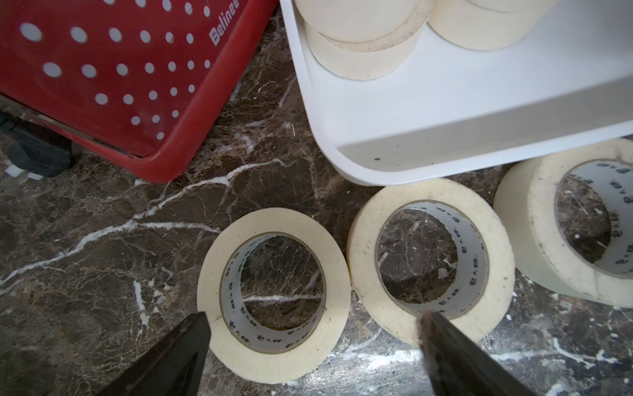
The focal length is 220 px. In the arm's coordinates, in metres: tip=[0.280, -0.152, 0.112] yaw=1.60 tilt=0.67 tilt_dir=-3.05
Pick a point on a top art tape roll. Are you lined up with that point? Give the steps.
Top art tape roll: pixel (526, 215)
Spot straight below the gripper: (319, 290)
Offset right in the image ≈ 0.155 m
Offset up in the image ≈ 0.050 m
Image right, in the arm's axes = (cos(yaw), sin(yaw)) = (cos(1.60), sin(1.60)) = (-0.029, 1.000)
Image up, in the arm's axes = (-sin(yaw), cos(yaw)) = (-1.000, -0.029)
Move = offset right · image right + offset up · image up = 0.155 · (-0.029, 1.000) + 0.050 · (-1.000, -0.029) = (-0.054, 0.154) m
Target = tip + move = (0.280, -0.152) + (-0.054, 0.154) = (0.226, 0.002) m
Distance to move = √((-0.054)² + 0.154²) = 0.163 m
Lined up (within 0.02 m)? 0.163 ≥ 0.02, so no
